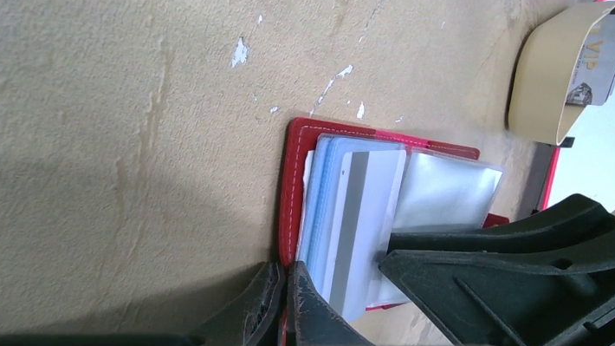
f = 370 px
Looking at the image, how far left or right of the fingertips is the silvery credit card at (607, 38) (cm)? 30 centimetres right.
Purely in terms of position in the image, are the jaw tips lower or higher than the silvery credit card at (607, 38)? Lower.
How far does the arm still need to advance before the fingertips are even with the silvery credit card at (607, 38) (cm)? 28 centimetres.
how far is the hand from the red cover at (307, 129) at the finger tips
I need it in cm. 6 centimetres.
